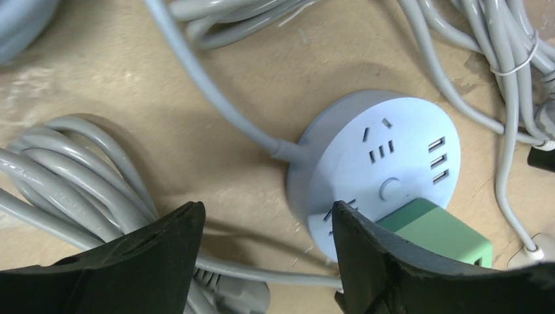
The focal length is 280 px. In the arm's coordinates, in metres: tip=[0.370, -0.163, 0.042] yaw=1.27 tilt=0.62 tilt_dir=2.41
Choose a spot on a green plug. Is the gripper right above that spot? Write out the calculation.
Green plug: pixel (421, 222)
Spot straight below the gripper: (256, 188)
Error right in the picture ≈ 0.084 m
Error up in the picture ≈ -0.012 m
Picture right, in the arm's axes = (cos(yaw), sin(yaw)) = (cos(1.27), sin(1.27)) = (0.296, 0.955)
Picture up, in the arm's axes = (-sin(yaw), cos(yaw)) = (-0.955, 0.296)
Move = error right × picture right + error up × picture up = 0.084 × (0.296, 0.955) + (-0.012) × (-0.955, 0.296) = (0.036, 0.077) m
New position = tip + move = (0.370, -0.163) + (0.036, 0.077) = (0.406, -0.086) m
Distance to move = √(0.036² + 0.077²) = 0.085 m
Lined up (within 0.02 m)? 0.085 ≥ 0.02, so no
